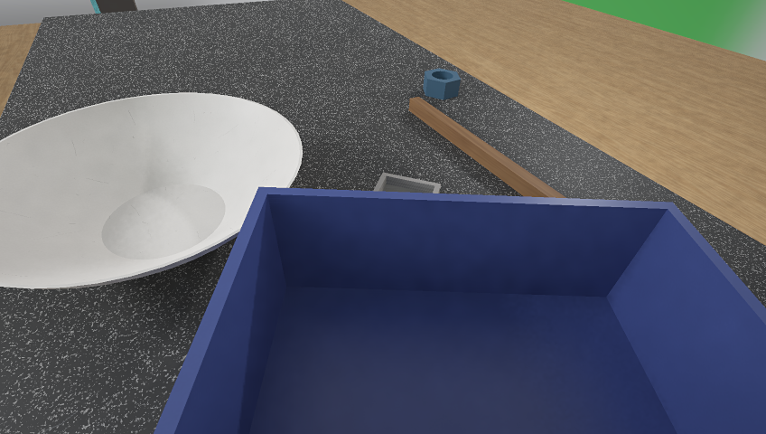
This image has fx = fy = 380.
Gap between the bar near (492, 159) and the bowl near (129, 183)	15.7cm
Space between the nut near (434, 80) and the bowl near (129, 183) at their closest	20.7cm
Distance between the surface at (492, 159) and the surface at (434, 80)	15.2cm
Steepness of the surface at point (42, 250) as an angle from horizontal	36°
